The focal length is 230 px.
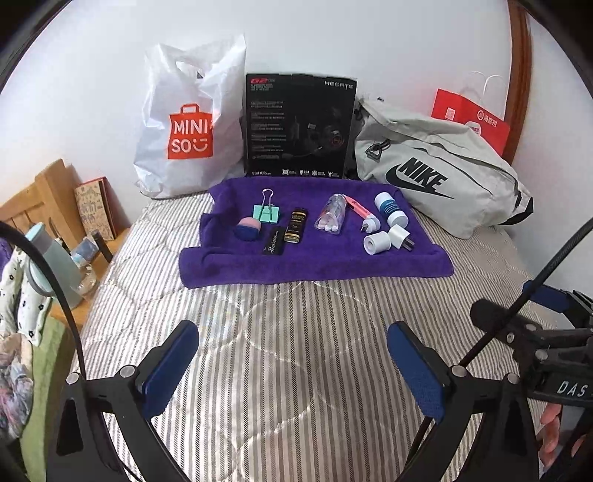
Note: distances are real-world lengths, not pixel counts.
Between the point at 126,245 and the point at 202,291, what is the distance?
0.199 m

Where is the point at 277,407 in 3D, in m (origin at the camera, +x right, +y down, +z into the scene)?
(-0.015, 0.144, 0.185)

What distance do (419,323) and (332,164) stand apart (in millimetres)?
359

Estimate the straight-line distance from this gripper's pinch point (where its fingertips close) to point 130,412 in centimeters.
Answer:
10.0

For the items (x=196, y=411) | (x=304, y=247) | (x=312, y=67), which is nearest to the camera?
(x=196, y=411)

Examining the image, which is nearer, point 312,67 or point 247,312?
point 247,312

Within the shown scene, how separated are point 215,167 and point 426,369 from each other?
0.437m

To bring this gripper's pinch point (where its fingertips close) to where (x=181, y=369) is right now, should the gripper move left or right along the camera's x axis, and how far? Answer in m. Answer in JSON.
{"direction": "left", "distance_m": 0.049}

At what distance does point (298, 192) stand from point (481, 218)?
366 mm

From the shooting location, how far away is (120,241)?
58.9 cm

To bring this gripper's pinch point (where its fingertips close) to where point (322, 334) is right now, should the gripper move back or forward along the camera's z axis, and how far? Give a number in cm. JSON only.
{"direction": "forward", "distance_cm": 11.2}

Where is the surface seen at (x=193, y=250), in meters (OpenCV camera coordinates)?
(-0.123, -0.009, 0.263)

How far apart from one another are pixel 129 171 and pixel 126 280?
0.435 metres

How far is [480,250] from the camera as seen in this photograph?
1.160 ft

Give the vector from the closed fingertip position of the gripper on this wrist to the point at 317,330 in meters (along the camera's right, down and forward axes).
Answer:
(0.028, 0.047, 0.116)

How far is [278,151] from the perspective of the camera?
0.430m

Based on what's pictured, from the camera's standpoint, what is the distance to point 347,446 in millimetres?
155

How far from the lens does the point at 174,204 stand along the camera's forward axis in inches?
16.10

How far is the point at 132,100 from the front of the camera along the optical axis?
1.207 feet

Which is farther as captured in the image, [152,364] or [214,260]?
[214,260]

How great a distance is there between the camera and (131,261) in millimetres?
303

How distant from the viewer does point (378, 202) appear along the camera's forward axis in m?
0.387

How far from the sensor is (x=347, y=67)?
361mm

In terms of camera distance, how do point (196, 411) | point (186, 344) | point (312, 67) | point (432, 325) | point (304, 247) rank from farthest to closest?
point (312, 67) > point (304, 247) > point (432, 325) > point (196, 411) > point (186, 344)

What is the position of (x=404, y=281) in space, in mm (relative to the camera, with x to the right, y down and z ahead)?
(158, 34, 295)

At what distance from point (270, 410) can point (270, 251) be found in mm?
197

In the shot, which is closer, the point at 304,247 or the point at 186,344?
the point at 186,344
